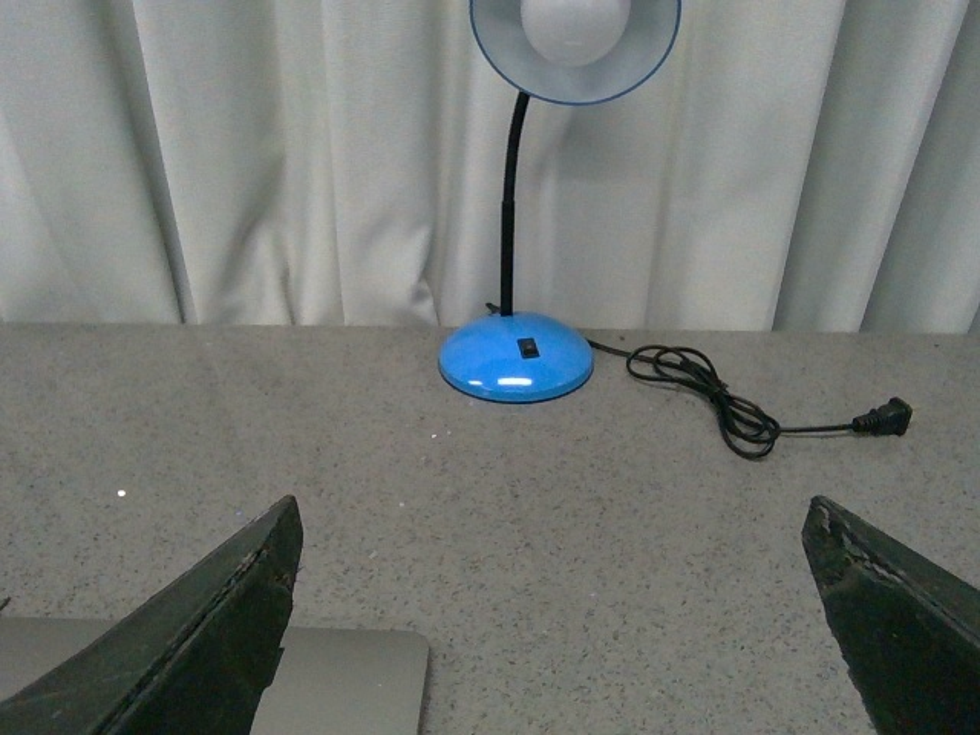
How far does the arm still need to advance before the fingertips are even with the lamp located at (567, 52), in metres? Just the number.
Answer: 0.319
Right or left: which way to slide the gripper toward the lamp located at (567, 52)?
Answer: right
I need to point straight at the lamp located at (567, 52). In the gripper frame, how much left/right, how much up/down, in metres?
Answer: right 0.035, up 0.055
